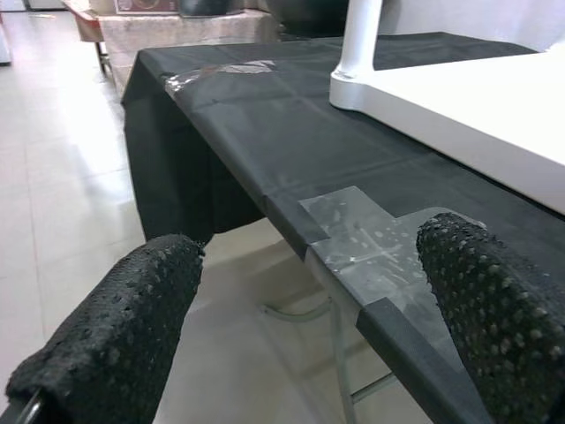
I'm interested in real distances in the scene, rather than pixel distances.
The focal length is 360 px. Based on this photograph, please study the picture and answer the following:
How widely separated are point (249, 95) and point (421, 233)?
438 millimetres

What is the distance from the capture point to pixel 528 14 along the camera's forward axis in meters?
0.882

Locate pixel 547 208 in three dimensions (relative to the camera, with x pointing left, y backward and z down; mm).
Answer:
(-217, -303, -1)

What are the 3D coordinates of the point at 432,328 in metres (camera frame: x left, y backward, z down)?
(-0.077, -0.194, 0.064)

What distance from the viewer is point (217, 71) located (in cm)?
57.4

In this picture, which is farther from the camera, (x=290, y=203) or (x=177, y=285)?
(x=290, y=203)

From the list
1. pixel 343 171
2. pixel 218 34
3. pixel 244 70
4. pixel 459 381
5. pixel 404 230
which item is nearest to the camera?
pixel 459 381

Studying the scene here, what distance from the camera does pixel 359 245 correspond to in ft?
0.826

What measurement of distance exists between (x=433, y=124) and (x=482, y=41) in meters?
0.724

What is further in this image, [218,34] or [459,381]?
[218,34]

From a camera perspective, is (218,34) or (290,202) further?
(218,34)

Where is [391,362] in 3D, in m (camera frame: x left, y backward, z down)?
(-0.055, -0.195, 0.083)

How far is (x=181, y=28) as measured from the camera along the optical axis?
117.6 centimetres

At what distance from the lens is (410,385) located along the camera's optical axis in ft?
0.602

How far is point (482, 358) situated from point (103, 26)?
1.286m

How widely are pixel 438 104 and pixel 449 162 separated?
2.97 inches

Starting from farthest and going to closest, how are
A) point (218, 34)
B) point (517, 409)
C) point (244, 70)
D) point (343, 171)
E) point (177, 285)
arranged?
point (218, 34) → point (244, 70) → point (343, 171) → point (177, 285) → point (517, 409)

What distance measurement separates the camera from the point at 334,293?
0.771ft

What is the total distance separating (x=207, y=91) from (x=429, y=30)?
0.866 meters

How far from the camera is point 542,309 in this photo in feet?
0.198

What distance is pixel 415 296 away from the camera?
0.213 m

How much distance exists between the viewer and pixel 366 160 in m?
0.360

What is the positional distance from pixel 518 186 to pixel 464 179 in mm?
44
